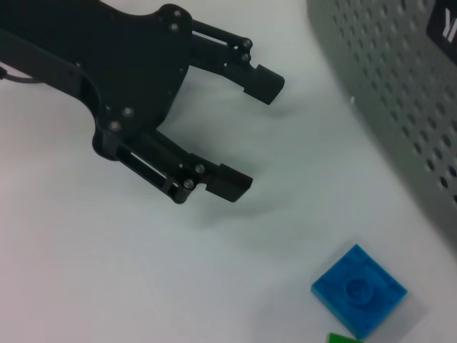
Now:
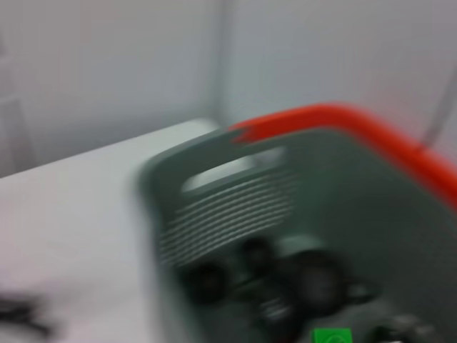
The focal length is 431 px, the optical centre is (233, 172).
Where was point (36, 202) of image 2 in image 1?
out of view
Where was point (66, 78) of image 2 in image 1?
out of view
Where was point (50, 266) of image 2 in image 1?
out of view
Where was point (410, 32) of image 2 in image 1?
out of view
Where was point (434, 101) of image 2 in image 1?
out of view
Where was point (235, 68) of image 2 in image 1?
out of view
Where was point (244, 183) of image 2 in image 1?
out of view
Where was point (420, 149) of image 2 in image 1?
out of view
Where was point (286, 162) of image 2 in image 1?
out of view
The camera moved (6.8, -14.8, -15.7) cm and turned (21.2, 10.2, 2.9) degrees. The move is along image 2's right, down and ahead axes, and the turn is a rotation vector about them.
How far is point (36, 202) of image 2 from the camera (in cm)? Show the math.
In image 1: out of view, so can't triangulate
Estimated depth ≈ 59.8 cm
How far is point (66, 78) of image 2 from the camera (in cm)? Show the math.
In image 1: out of view, so can't triangulate
Estimated depth ≈ 64.9 cm
